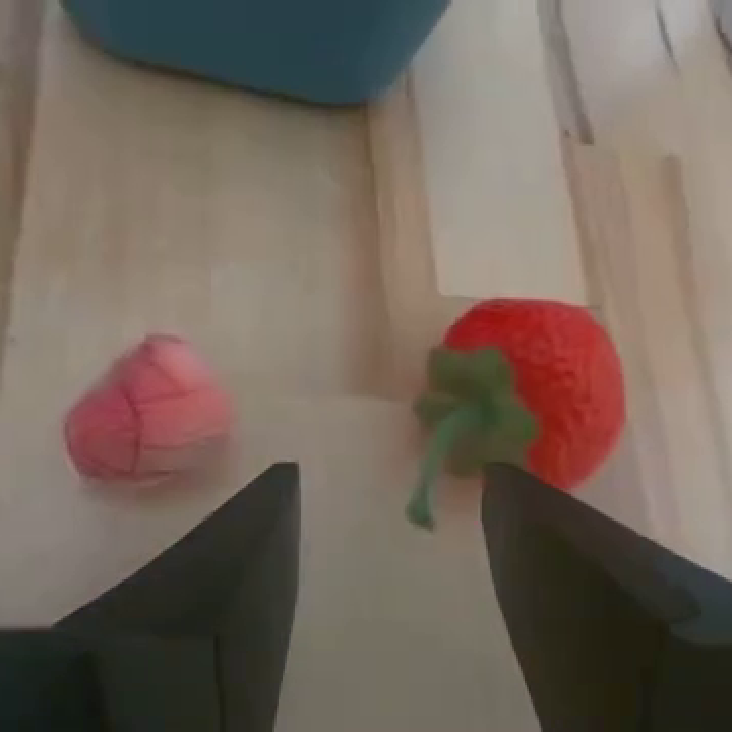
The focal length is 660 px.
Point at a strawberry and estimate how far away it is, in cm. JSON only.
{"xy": [521, 403], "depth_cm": 12.2}
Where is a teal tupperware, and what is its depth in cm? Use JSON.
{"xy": [324, 51], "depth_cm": 14.0}
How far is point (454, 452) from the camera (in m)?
0.135
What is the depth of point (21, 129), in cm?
14.5
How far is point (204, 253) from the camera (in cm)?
14.5
